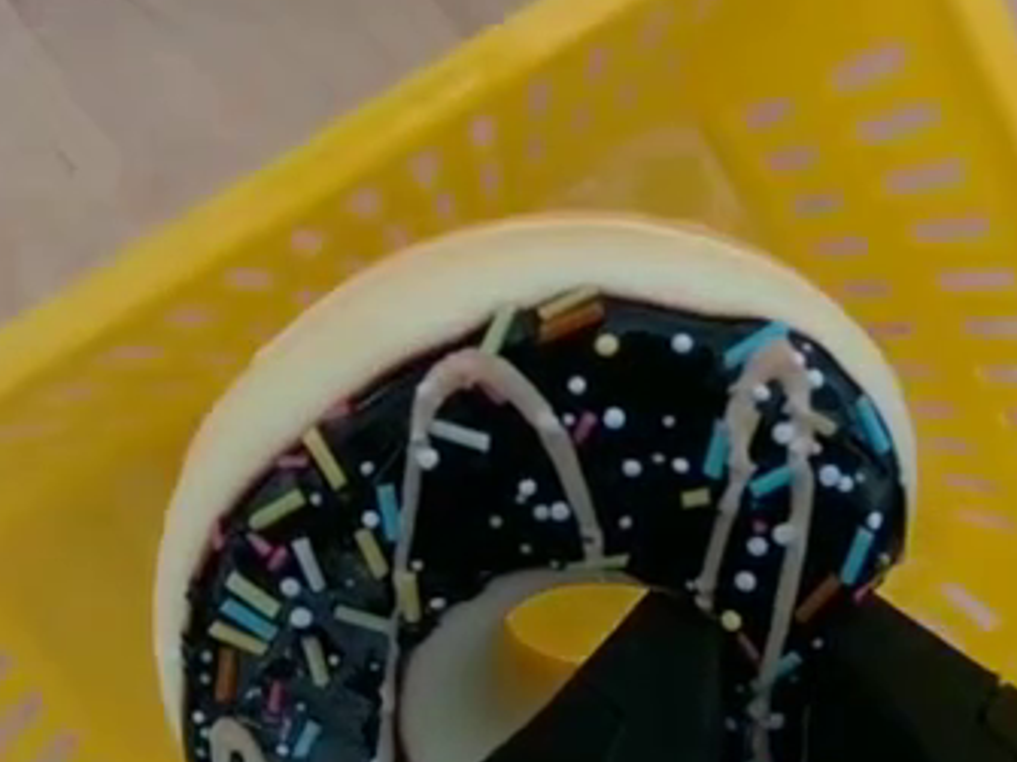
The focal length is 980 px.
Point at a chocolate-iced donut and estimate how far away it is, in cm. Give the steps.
Location: (593, 408)
Edges: (196, 443), (821, 619)
Size in pixels = sqrt((821 - 196)^2 + (619 - 443)^2) = 649 px
True size: about 5.9 cm
Depth = focal length * true size / size in pixels = 980 * 5.9 / 649 = 8.9 cm
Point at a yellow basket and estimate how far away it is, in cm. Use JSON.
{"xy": [766, 86], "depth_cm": 13.2}
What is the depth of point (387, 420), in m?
0.084
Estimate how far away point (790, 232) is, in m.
0.146
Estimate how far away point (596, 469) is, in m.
0.087
